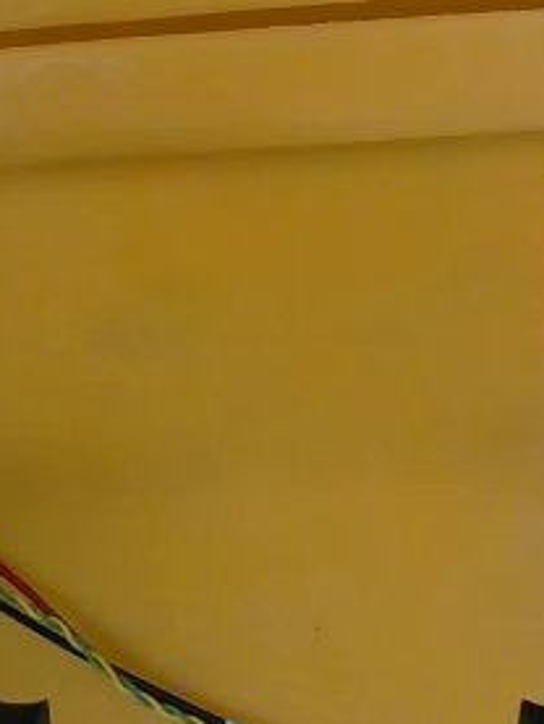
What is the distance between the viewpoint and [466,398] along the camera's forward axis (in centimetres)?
21.3

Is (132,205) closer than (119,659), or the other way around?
(132,205)

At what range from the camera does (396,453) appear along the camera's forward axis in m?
0.218

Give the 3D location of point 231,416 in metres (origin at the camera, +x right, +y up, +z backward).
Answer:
(-0.008, -0.011, -0.215)

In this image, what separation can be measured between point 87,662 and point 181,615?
2.4cm

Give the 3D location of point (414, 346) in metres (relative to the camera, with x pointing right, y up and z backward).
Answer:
(0.029, 0.003, -0.209)

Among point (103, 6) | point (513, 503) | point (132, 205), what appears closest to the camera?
point (103, 6)

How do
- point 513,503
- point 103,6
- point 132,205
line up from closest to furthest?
point 103,6
point 132,205
point 513,503

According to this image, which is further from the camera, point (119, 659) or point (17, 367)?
point (119, 659)

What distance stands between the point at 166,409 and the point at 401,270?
5.6cm

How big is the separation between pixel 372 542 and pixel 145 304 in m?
0.071

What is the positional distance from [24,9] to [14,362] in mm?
100

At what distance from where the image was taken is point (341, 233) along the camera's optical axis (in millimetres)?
199

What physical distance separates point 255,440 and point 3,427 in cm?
5.2

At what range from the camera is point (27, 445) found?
0.218 metres

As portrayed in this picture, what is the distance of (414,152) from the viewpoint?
0.635 feet

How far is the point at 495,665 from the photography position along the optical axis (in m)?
0.238

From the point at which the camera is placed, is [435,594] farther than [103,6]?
Yes

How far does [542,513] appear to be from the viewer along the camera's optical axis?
0.733ft

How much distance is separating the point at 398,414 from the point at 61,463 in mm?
71

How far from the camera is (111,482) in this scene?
22.1 centimetres

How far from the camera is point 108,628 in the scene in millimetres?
235

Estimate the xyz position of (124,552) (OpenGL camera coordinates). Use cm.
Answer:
(-3.1, -4.0, -22.8)
